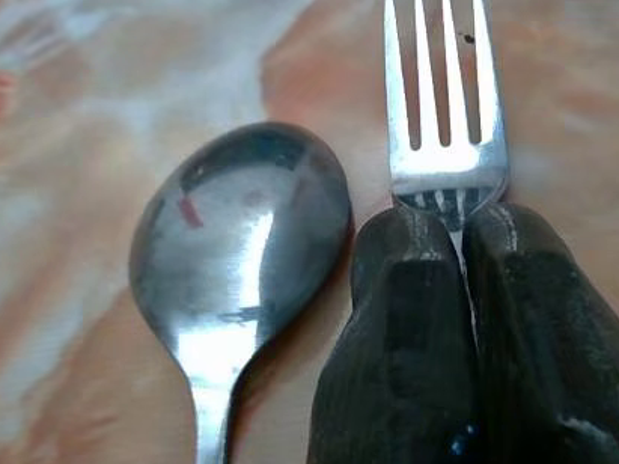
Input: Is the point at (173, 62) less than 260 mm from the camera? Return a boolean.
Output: true
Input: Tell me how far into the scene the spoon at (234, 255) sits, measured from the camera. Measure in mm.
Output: 114 mm
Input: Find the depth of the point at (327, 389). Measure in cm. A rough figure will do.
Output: 7 cm
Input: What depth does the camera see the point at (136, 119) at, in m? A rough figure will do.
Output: 0.15 m
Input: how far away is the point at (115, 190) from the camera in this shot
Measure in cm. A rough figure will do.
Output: 14 cm
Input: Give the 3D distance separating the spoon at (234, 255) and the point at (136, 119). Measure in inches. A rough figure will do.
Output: 2 in
